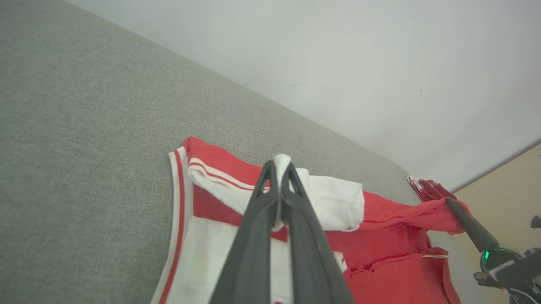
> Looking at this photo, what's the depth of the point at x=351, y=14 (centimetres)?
49.3
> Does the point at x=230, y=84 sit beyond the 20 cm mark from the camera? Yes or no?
yes
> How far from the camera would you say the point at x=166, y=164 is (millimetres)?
178
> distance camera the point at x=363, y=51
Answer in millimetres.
561
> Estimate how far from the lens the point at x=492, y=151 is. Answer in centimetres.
94.8
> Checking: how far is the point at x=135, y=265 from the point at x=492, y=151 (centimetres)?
142.6
